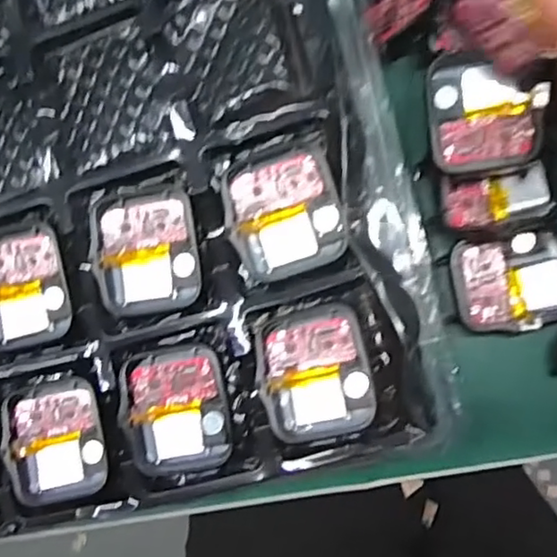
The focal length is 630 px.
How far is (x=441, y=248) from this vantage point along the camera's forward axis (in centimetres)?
24.5

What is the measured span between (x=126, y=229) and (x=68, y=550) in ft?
2.935

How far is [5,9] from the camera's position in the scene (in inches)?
9.19

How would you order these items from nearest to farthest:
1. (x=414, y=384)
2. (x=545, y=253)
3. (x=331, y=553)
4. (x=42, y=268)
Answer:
(x=414, y=384) → (x=42, y=268) → (x=545, y=253) → (x=331, y=553)

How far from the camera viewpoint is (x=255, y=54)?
21.7 cm

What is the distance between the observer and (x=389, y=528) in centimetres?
38.7

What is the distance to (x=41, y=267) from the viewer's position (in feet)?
0.720

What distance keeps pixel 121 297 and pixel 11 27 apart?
10.7 centimetres

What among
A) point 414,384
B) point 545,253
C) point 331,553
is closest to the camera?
point 414,384

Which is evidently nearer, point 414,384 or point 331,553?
point 414,384

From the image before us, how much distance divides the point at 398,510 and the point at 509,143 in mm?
249

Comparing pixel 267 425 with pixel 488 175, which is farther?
pixel 488 175

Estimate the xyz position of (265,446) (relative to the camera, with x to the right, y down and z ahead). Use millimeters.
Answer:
(-4, 57, 210)

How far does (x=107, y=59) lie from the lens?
22.6cm

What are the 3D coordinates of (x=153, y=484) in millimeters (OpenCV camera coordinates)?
(-44, 72, 214)

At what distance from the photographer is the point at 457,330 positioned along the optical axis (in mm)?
248

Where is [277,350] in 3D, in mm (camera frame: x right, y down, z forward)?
(-1, 25, 214)

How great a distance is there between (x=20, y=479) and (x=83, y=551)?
0.844 metres

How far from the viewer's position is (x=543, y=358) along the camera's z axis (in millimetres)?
248

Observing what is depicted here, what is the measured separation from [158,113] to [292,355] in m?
0.097

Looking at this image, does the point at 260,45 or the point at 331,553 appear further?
the point at 331,553

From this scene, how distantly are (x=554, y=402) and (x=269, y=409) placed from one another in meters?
0.112

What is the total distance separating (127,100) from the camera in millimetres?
224
